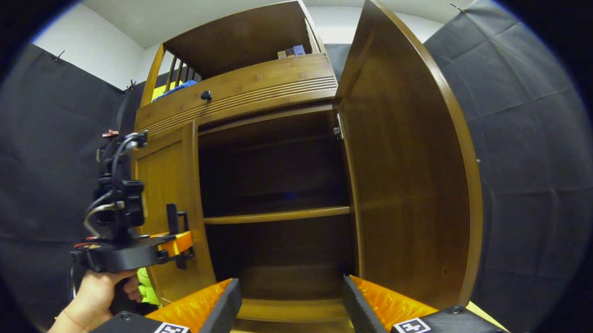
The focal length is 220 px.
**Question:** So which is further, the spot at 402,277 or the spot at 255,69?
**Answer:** the spot at 255,69

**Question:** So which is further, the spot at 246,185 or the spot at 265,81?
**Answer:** the spot at 246,185

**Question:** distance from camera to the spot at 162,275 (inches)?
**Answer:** 14.9 in

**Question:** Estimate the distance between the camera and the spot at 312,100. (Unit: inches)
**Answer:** 15.7 in

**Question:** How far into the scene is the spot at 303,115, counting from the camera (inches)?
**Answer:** 16.7 in

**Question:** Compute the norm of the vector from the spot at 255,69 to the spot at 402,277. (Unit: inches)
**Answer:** 20.3 in

